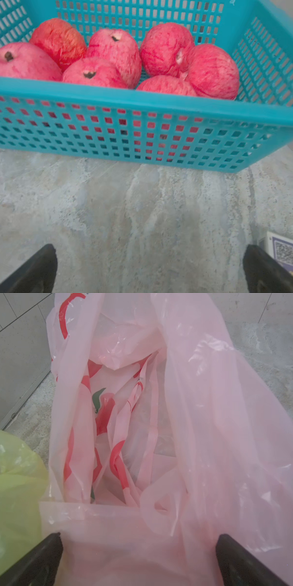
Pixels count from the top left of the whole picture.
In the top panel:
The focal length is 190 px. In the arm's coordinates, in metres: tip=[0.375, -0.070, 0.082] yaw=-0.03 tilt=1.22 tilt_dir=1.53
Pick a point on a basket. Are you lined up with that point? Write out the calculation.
Basket: at (121, 95)
Where the gripper would land, going straight down: (147, 280)
Gap right in the image ≈ -0.020 m
Gap up in the image ≈ 0.066 m
Image right, in the arm's axes = (cos(yaw), sin(yaw)) = (cos(-0.03), sin(-0.03)) = (1.000, -0.030)
Image up, in the arm's axes = (-sin(yaw), cos(yaw)) = (0.030, 1.000)
Move = gap right × image right + gap up × image up = -0.020 × (1.000, -0.030) + 0.066 × (0.030, 1.000) = (-0.018, 0.067) m
Goal = tip + move = (0.375, -0.070) + (-0.018, 0.067) = (0.357, -0.003) m
Length of the move = √((-0.018)² + 0.067²) = 0.069 m
Lined up (within 0.02 m)? 0.069 ≥ 0.02, so no
